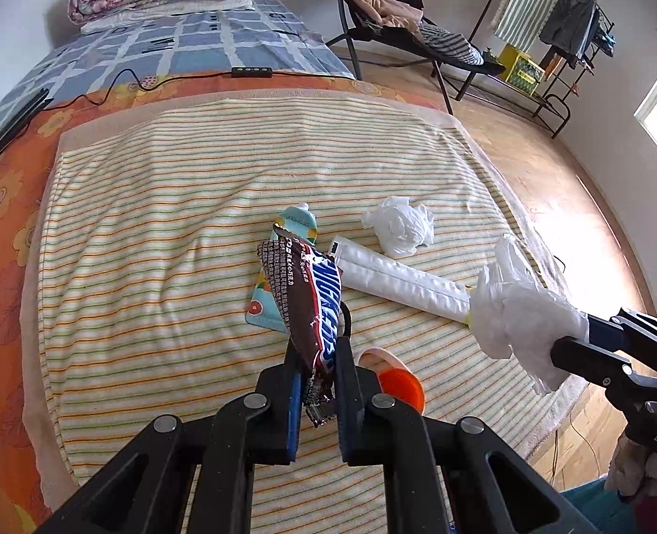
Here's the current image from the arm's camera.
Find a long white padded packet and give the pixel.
(406, 280)
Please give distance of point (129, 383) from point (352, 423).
16.6 centimeters
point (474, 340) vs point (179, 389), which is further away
Point (474, 340)
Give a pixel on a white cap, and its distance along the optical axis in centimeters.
(303, 207), 23.9 centimeters
